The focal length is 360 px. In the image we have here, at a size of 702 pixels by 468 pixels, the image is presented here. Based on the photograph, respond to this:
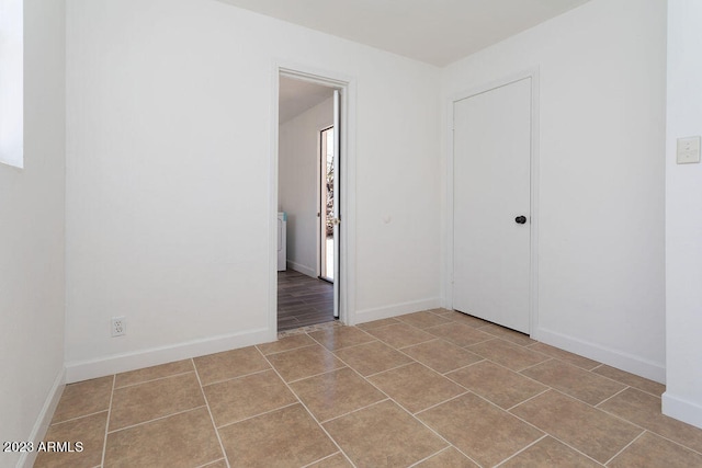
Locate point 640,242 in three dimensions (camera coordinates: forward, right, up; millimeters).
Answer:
(2311, 1870, -57)

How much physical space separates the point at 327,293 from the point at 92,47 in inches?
128

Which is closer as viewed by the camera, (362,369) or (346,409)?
(346,409)

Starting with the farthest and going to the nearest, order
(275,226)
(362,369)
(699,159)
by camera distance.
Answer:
(275,226)
(362,369)
(699,159)

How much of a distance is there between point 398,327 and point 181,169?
221 cm

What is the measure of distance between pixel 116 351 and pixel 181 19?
227 cm

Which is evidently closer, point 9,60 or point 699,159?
point 9,60

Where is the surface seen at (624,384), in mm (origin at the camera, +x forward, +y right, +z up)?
(2209, 1693, -929)

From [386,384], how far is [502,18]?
2831mm

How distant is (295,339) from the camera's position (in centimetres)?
294

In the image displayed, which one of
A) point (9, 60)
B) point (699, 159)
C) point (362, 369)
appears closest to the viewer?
point (9, 60)

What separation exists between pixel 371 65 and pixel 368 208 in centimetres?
133

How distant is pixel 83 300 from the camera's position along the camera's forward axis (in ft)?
7.30

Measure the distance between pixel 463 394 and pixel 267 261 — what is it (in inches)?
66.1

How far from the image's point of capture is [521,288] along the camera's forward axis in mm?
3053

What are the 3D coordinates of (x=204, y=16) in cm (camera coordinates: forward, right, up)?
(253, -104, 154)

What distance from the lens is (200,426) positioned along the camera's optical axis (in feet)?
5.77

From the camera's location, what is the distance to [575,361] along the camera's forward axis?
2543mm

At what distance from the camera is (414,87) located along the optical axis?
11.8 ft

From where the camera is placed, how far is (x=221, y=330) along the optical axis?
2682mm

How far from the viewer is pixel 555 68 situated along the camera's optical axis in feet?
9.04

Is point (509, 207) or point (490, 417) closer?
point (490, 417)

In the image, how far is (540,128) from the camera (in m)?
2.87
